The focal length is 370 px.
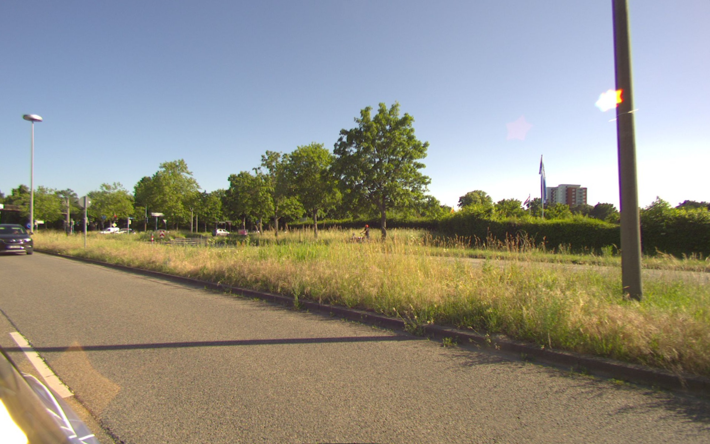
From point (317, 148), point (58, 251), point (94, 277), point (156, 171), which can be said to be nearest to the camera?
point (94, 277)

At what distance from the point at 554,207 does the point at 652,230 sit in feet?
81.7

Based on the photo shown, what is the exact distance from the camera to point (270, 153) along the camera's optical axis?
4666cm

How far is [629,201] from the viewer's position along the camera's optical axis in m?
5.47

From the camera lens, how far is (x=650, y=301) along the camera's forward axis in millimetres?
4942

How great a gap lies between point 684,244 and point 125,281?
26.7 m

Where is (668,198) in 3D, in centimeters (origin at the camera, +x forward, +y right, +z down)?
(2118, 1831, -122)

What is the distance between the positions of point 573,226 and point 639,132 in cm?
2113

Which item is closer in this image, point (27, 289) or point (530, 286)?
point (530, 286)

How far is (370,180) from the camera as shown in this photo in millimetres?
32654

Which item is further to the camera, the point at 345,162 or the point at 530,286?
the point at 345,162

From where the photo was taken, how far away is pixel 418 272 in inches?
279

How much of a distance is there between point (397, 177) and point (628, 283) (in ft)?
90.8

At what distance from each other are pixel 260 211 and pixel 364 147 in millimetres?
29267

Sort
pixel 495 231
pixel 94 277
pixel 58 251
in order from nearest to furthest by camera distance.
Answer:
pixel 94 277
pixel 58 251
pixel 495 231

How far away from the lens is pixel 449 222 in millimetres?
35314

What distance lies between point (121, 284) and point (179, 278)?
1.36 meters

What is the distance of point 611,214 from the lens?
66.6m

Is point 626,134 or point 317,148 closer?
point 626,134

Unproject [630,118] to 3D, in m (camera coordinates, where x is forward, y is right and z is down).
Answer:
(5.49, 4.18, -1.47)

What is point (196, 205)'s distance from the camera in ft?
224

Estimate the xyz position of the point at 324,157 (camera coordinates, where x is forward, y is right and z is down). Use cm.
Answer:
(3880, -261, -642)

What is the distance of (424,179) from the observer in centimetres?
3527
